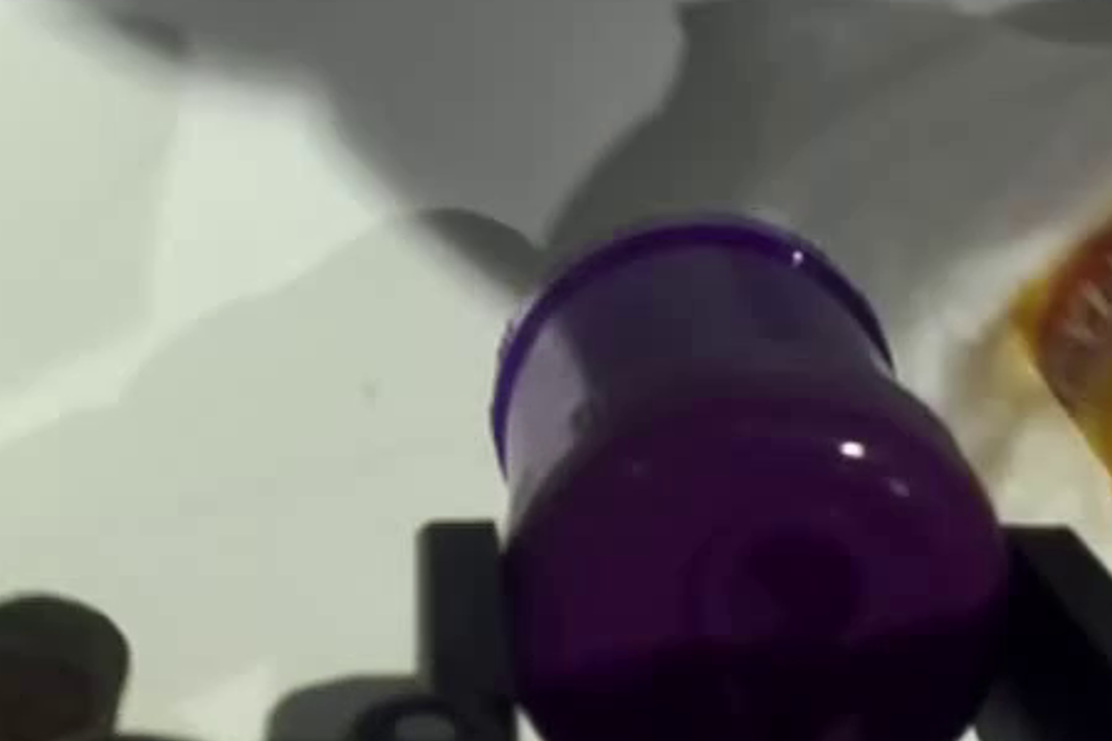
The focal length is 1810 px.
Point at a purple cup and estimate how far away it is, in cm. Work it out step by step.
Position in the image: (749, 522)
Opposite edges: (508, 543), (988, 507)
Apparent span = √((988 - 508)² + (543 - 507)²) = 481 px
Real span ≈ 4.1 cm
Depth = focal length · real span / apparent span = 1810 · 4.1 / 481 = 15.4 cm
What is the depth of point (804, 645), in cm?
15.6
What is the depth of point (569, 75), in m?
0.257
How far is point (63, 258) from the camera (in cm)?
26.2
